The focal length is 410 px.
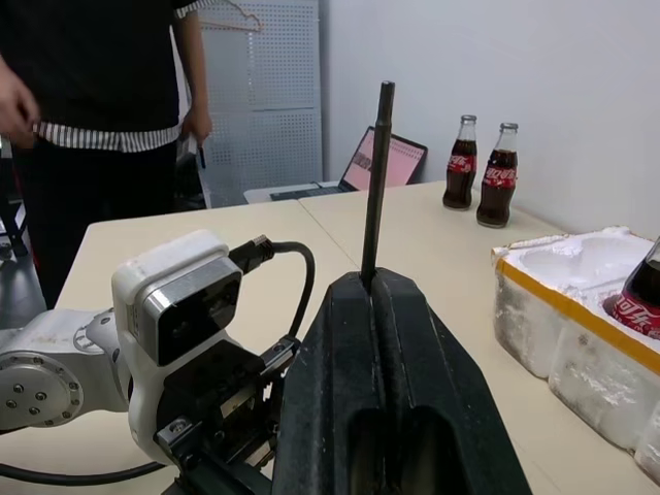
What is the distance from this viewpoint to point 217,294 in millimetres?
165

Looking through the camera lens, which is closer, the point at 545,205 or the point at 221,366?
the point at 221,366

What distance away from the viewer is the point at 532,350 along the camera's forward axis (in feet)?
1.244

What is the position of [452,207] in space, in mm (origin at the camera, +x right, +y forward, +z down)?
(240, 766, -76)

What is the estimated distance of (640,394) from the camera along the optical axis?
0.288 m

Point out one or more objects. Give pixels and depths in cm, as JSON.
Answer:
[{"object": "person", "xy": [112, 93], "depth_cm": 84.2}]

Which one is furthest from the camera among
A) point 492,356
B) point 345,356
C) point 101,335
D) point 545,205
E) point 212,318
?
point 545,205

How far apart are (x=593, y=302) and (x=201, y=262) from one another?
0.314 metres

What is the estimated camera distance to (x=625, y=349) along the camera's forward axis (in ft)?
0.954

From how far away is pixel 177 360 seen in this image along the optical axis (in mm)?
175

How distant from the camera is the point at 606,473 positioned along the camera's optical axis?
12.00 inches

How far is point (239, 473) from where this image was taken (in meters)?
0.147

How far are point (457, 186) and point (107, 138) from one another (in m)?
0.736

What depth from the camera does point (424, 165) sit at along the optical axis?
3.344 feet

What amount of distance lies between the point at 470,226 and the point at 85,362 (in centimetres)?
61.8

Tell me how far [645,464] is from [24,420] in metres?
0.418

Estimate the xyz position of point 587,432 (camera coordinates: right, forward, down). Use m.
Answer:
(0.218, 0.334, 0.154)
